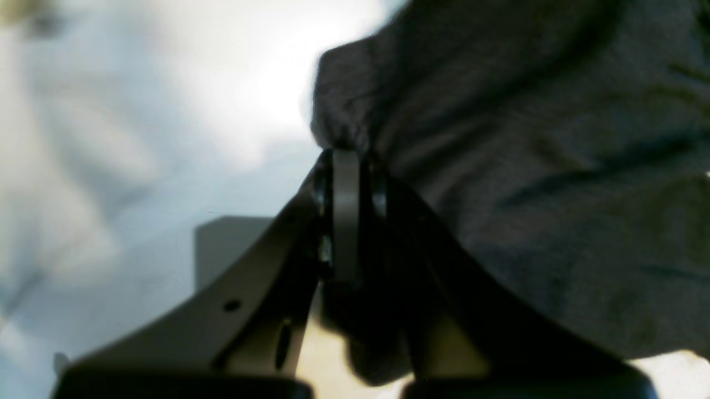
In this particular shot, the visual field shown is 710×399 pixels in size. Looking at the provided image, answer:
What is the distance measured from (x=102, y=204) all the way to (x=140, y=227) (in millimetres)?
16

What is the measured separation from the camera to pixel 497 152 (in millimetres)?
135

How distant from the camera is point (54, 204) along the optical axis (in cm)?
11.3

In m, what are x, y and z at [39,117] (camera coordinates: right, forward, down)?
(-0.115, 0.108, -0.030)

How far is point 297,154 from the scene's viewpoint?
0.425ft

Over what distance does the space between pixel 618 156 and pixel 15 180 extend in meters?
0.257

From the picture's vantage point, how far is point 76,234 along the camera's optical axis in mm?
116

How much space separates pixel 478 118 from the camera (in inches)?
5.23

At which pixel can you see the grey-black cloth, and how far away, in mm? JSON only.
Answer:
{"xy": [527, 165], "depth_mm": 139}

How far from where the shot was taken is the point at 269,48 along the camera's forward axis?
0.402 feet

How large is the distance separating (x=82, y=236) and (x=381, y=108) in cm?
12.8

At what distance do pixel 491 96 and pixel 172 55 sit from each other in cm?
13.1

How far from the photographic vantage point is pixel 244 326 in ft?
0.170

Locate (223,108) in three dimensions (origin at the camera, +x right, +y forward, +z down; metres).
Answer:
(-0.053, 0.122, -0.037)

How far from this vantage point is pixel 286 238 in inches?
2.97
